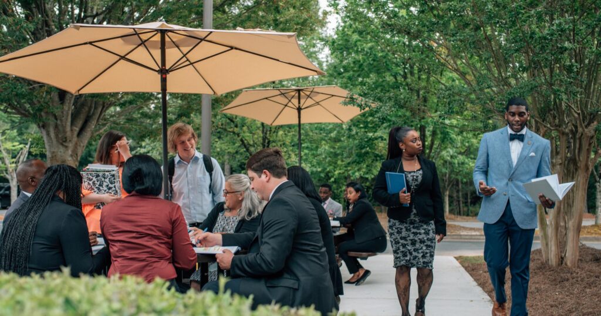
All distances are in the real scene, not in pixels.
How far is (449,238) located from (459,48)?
10487 mm

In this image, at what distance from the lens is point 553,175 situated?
16.3ft

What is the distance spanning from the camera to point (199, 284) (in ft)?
19.7

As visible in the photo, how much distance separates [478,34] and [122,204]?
5.30 m

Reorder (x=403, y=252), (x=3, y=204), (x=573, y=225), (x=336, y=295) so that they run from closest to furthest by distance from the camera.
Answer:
1. (x=336, y=295)
2. (x=403, y=252)
3. (x=573, y=225)
4. (x=3, y=204)

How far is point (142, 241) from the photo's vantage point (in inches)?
158

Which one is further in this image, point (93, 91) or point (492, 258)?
point (93, 91)

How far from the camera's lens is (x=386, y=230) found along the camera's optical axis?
2133cm

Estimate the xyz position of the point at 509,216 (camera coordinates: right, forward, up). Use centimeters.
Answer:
(185, 551, -52)

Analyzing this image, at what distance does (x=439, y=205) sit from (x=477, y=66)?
832 cm

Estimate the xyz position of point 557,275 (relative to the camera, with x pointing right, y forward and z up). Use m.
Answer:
(3.21, 7.76, -1.48)

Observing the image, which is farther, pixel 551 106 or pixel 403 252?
pixel 551 106

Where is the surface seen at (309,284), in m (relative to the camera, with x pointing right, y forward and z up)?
(0.05, 3.63, -0.74)

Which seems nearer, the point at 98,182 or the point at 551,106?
the point at 98,182

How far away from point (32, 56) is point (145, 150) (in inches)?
994

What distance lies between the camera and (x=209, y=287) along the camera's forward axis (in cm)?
428

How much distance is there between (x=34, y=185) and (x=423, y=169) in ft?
11.9

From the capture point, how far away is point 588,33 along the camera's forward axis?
283 inches

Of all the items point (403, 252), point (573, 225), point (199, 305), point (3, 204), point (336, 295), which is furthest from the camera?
point (3, 204)

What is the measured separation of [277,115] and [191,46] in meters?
5.31

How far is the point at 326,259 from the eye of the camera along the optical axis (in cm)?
382

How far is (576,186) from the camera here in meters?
8.12

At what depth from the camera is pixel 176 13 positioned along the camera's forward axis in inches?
481
